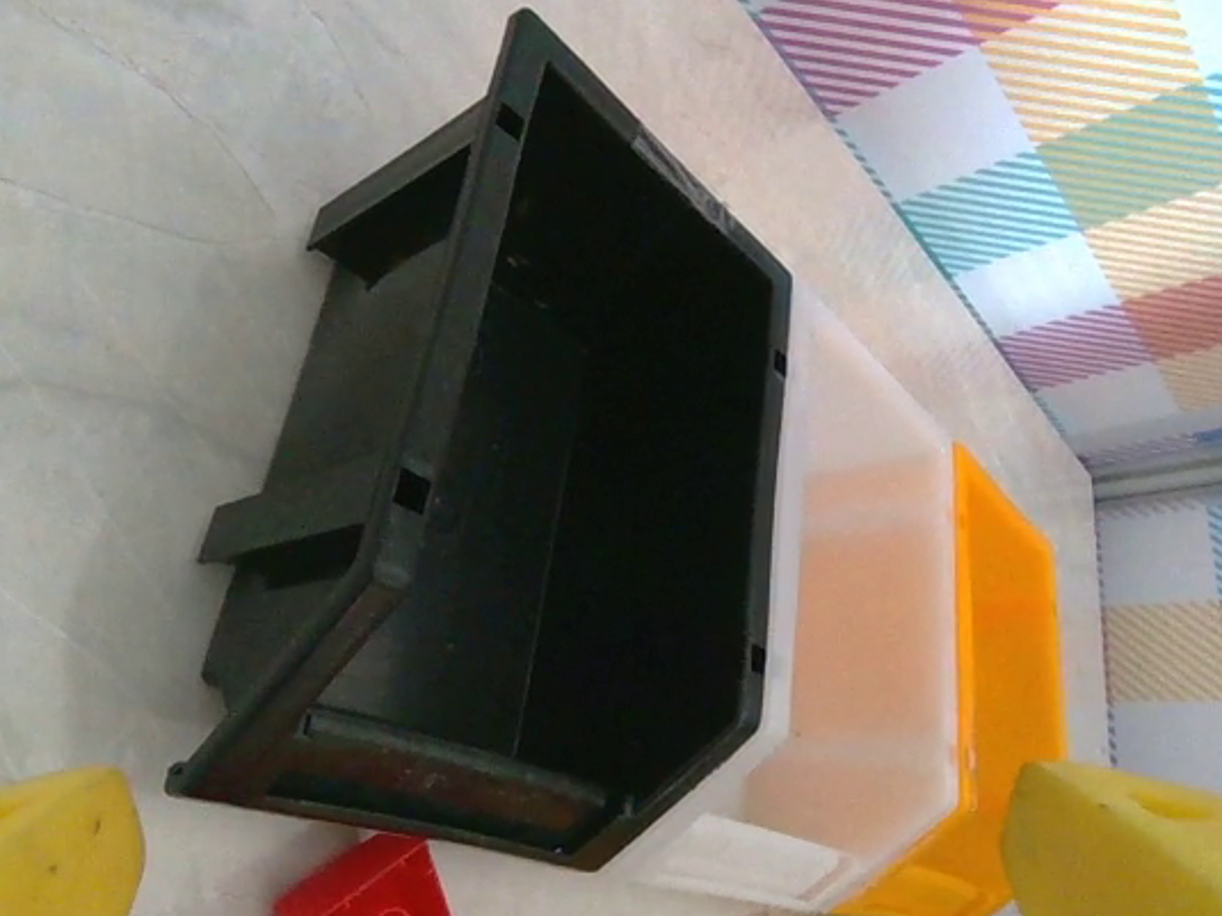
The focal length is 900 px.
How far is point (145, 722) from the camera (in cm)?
19.3
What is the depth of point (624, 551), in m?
0.266
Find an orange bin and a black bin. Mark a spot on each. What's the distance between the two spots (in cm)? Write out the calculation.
Orange bin: pixel (949, 882), depth: about 35.9 cm
Black bin: pixel (492, 629), depth: about 26.5 cm
Difference in the image plane: about 21.3 cm
Depth difference = 35.9 - 26.5 = 9.4 cm
Distance = sqrt(difference in the image plane^2 + depth difference^2) = sqrt(21.3^2 + 9.4^2) = 23.3 cm
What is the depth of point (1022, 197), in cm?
57.9
